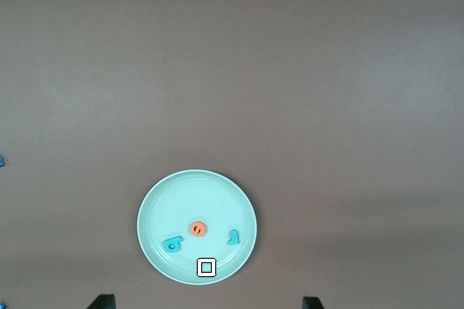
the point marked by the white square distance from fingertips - 397 mm
